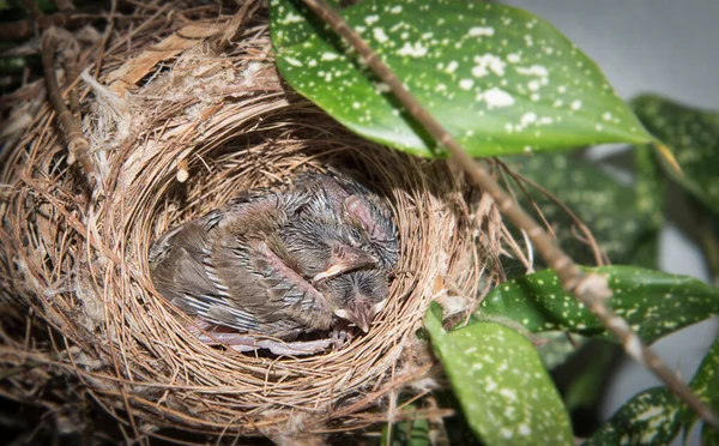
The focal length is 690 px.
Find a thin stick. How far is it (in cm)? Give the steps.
Location: (61, 108)
Endpoints: (43, 32), (90, 184)
Span in the image = √((90 − 43)² + (184 − 32)²) = 159 px
True span ≈ 3.3 cm
Distance = focal length × true span / span in the image = 690 × 3.3 / 159 = 14.3 cm
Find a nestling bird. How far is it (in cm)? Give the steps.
Location: (281, 259)
Endpoints: (151, 273), (396, 247)
Span in the image = √((396 − 151)² + (273 − 247)²) = 246 px
True span ≈ 6.1 cm
Distance = focal length × true span / span in the image = 690 × 6.1 / 246 = 17.1 cm
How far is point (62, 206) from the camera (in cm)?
14.7
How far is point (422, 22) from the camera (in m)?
0.13
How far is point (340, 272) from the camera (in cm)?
17.2
